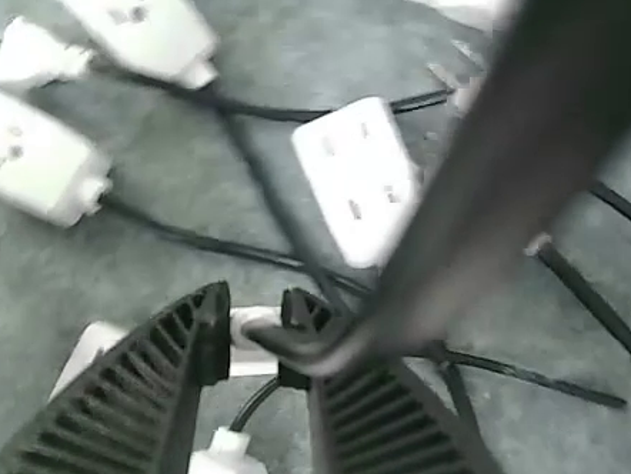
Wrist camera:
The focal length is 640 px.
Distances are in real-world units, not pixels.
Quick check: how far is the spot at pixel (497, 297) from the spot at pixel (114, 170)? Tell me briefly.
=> The distance is about 141 millimeters.
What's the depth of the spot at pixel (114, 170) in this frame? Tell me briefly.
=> Roughly 233 millimeters.
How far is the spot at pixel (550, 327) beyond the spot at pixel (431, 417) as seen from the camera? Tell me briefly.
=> 115 millimeters.
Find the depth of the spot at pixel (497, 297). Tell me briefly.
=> About 212 millimeters.
